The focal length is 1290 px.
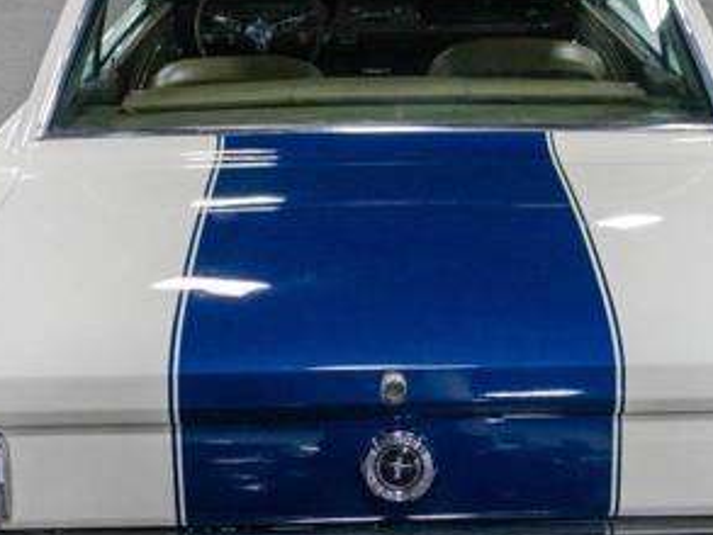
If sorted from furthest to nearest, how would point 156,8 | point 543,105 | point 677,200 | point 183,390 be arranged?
1. point 156,8
2. point 543,105
3. point 677,200
4. point 183,390

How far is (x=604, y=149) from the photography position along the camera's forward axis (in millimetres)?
2640

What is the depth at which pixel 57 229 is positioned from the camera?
7.69 ft

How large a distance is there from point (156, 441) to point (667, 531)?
2.65 ft

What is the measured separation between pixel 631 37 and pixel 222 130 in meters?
1.24

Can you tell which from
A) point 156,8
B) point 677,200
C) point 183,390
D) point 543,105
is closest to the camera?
point 183,390

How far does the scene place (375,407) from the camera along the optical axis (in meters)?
1.93

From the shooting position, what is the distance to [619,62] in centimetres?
330

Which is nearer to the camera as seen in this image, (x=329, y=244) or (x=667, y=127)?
(x=329, y=244)

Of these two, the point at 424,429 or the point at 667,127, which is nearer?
the point at 424,429

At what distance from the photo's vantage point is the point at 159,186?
8.18 ft

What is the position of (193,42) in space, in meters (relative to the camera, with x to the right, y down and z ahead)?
(-0.45, -0.62, 3.57)

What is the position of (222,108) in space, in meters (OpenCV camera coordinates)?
(-0.29, -0.35, 2.85)

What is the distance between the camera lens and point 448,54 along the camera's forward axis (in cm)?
310

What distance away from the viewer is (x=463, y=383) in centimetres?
192

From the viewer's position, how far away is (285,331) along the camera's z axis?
6.51 ft

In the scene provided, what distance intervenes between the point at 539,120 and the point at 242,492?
119 centimetres

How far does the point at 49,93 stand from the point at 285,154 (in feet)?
1.97

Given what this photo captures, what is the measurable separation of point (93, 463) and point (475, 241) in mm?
740

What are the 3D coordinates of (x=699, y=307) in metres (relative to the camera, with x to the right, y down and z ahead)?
(0.55, 0.06, 2.04)

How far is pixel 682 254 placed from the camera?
7.23ft

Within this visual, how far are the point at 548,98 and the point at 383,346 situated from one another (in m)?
1.12

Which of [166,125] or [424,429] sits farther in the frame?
[166,125]
